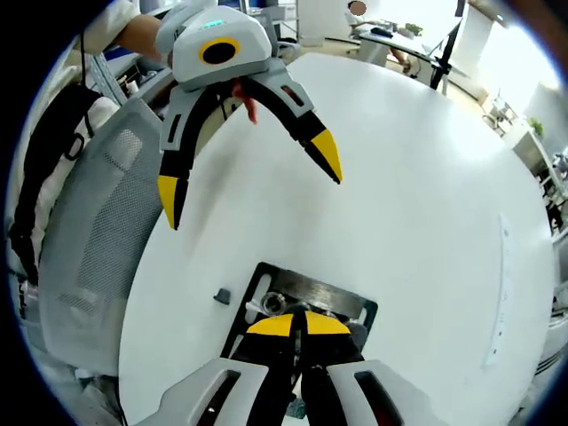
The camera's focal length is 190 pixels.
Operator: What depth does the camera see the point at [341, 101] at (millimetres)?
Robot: It's 307 millimetres away.
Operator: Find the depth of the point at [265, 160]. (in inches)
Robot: About 10.0 inches.
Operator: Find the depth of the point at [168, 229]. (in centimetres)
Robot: 22.3 centimetres.
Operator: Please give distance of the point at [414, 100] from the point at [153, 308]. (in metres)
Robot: roughly 0.671 metres
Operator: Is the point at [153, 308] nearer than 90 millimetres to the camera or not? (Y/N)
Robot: N.
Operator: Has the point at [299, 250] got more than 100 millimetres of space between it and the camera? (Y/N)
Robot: Y.
